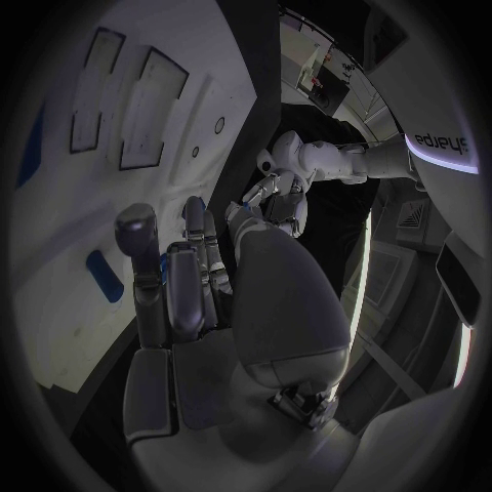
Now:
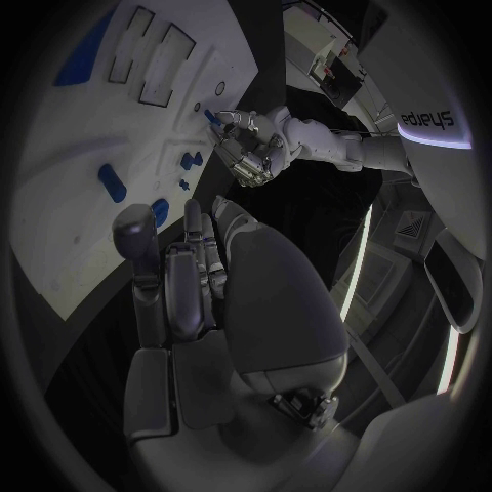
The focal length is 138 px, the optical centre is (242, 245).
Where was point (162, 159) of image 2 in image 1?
[160, 218]
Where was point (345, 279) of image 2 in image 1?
[353, 283]
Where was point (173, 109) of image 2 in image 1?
[167, 161]
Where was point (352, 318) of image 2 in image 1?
[364, 322]
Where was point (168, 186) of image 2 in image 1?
[170, 240]
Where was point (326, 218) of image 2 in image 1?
[329, 230]
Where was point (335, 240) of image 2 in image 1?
[340, 249]
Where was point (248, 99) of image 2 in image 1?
[247, 129]
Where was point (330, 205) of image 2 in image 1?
[332, 215]
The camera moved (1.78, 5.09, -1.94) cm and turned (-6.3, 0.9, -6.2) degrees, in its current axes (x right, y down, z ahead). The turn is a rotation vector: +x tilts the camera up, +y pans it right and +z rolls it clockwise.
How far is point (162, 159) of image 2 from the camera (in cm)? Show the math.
Same point in image 1: (160, 218)
Lens distortion: too large to triangulate
Estimated depth ≈ 18.7 cm
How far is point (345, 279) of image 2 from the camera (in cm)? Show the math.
Same point in image 1: (353, 283)
Lens distortion: too large to triangulate
Estimated depth ≈ 240.4 cm
